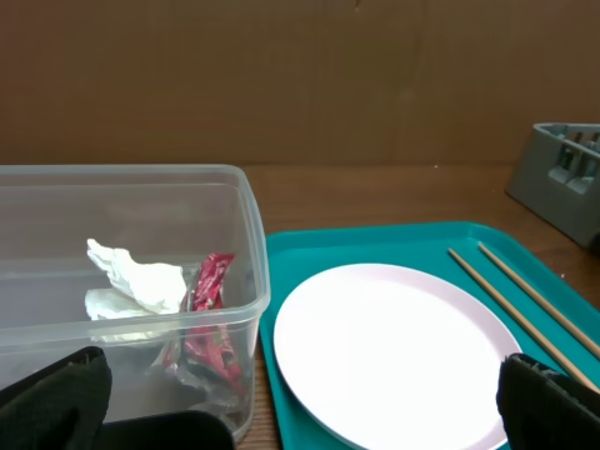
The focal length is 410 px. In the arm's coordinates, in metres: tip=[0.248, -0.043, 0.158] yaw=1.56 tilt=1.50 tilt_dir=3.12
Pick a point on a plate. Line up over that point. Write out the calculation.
Plate: at (393, 349)
Going straight down, the gripper lands: below the image
Gap right in the image ≈ 0.084 m
Gap up in the image ≈ 0.156 m
Image right, in the arm's axes = (cos(yaw), sin(yaw)) = (cos(1.56), sin(1.56)) = (0.011, 1.000)
Image up, in the arm's axes = (-sin(yaw), cos(yaw)) = (-1.000, 0.011)
Move = gap right × image right + gap up × image up = 0.084 × (0.011, 1.000) + 0.156 × (-1.000, 0.011) = (-0.155, 0.086) m
Goal = tip + move = (0.248, -0.043) + (-0.155, 0.086) = (0.093, 0.043) m
Distance to move = √((-0.155)² + 0.086²) = 0.177 m
Lined up before the move (within 0.02 m)? 0.177 ≥ 0.02, so no
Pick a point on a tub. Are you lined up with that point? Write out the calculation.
Tub: at (68, 250)
Going straight down, the gripper lands: below the image
Gap right in the image ≈ -0.189 m
Gap up in the image ≈ 0.221 m
Image right, in the arm's axes = (cos(yaw), sin(yaw)) = (cos(1.56), sin(1.56)) = (0.011, 1.000)
Image up, in the arm's axes = (-sin(yaw), cos(yaw)) = (-1.000, 0.011)
Move = gap right × image right + gap up × image up = -0.189 × (0.011, 1.000) + 0.221 × (-1.000, 0.011) = (-0.223, -0.187) m
Goal = tip + move = (0.248, -0.043) + (-0.223, -0.187) = (0.025, -0.230) m
Distance to move = √((-0.223)² + (-0.187)²) = 0.291 m
Lined up (within 0.02 m)? 0.291 ≥ 0.02, so no
